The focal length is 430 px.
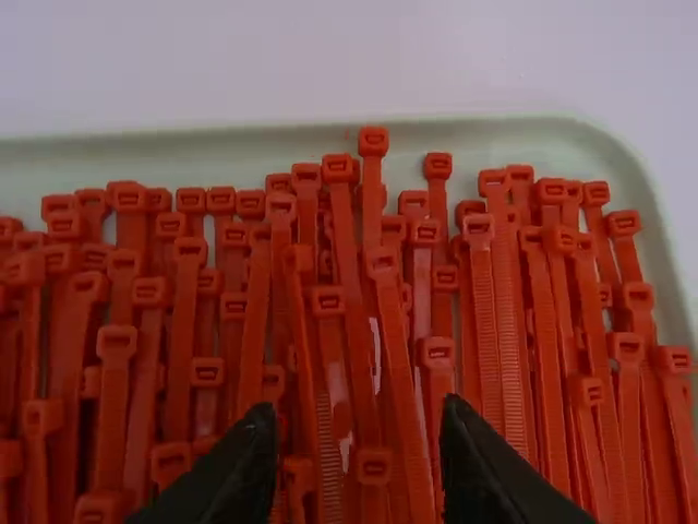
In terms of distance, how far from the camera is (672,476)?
12.1 cm

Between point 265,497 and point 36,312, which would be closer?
point 265,497

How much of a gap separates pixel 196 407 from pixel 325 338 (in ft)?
0.130

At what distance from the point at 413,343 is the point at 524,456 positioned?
0.142 ft

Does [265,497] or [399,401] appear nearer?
[265,497]

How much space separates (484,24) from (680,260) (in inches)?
4.49

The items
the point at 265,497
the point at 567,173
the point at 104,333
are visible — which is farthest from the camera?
the point at 567,173

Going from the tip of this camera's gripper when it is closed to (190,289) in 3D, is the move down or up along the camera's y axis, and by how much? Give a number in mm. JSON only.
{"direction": "up", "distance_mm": 28}

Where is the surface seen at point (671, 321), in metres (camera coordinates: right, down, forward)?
(0.100, 0.018, 0.134)

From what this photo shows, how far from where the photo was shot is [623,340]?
0.412ft

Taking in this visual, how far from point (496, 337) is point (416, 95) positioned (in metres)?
0.092

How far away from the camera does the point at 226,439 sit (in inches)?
2.88

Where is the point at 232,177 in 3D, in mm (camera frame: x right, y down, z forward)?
(-41, -29, 138)

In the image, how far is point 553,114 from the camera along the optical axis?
0.145 m

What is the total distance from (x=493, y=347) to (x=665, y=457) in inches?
2.31

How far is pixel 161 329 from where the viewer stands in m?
0.118

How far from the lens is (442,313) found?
130 millimetres

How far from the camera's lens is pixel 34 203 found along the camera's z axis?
0.131 meters

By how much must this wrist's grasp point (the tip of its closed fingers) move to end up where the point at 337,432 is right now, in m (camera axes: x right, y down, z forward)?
(-0.006, 0.010, 0.018)

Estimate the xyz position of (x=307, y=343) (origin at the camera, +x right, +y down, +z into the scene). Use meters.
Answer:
(-0.014, 0.021, 0.118)

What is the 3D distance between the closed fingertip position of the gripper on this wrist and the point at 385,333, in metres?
0.029

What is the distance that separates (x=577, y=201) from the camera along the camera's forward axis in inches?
5.62

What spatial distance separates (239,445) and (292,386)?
0.048 meters

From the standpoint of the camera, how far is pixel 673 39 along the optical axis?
17.3 cm

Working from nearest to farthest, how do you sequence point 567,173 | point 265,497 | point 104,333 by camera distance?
point 265,497
point 104,333
point 567,173

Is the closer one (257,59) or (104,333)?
(104,333)

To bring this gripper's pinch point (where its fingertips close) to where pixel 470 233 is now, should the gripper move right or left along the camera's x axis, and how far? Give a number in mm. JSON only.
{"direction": "right", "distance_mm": 33}
